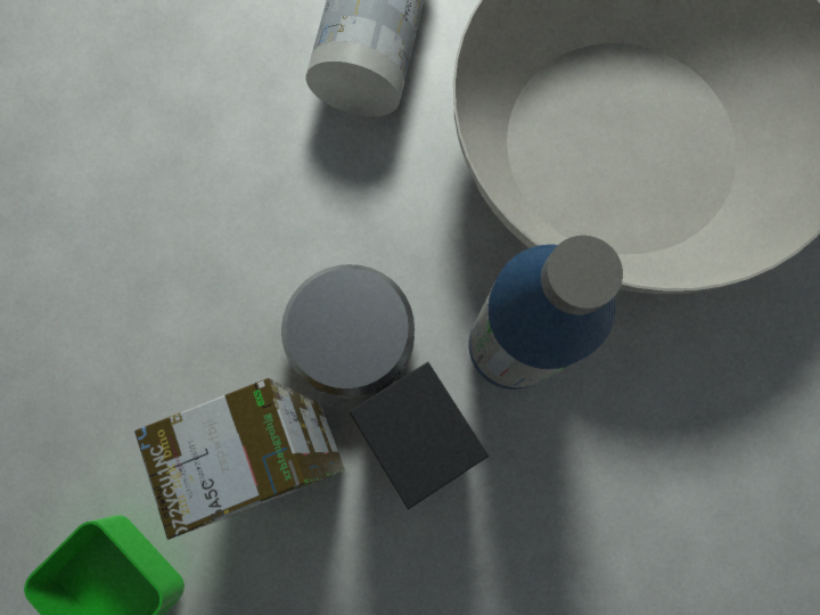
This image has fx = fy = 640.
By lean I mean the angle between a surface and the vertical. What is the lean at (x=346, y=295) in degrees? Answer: 90
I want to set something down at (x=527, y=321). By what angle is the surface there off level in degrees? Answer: 66
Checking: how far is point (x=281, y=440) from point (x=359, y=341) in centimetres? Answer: 14.4
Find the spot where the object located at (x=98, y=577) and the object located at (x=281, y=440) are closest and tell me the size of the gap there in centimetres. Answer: 6.5
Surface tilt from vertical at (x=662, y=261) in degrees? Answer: 47
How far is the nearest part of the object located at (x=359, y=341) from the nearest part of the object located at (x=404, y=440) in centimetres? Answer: 1.1
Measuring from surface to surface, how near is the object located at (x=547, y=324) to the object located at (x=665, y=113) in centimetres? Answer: 1.1
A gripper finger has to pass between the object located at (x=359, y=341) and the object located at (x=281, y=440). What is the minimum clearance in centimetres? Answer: 0.7
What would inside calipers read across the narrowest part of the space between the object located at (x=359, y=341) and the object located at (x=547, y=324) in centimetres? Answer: 3.7
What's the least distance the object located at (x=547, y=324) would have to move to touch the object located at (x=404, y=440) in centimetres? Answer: 3.6
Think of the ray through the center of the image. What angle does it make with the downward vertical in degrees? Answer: 12
